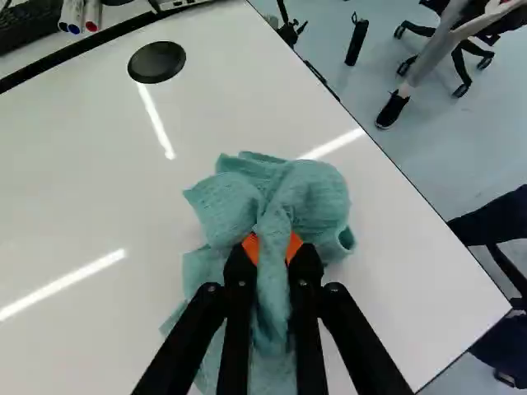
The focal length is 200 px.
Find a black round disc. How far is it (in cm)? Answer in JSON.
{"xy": [160, 59], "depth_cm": 29.8}
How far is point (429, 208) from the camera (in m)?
0.22
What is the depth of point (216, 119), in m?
0.26
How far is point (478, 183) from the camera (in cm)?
108.9
